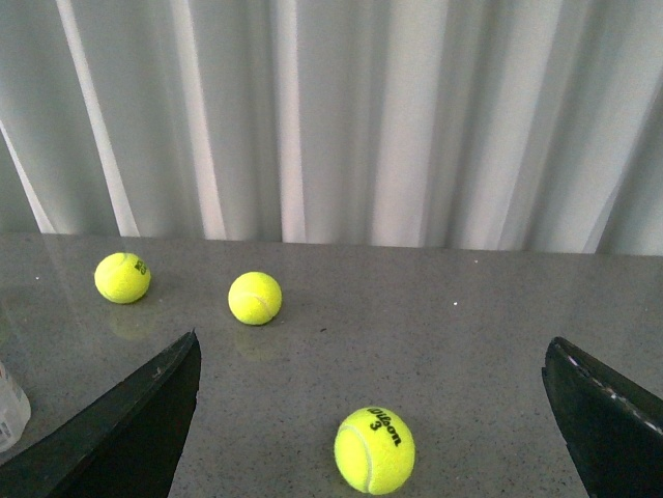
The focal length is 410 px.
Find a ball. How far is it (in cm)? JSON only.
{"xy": [374, 446], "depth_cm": 32.3}
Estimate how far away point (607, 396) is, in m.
0.078
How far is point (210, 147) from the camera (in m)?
0.645
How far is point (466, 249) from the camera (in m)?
0.719
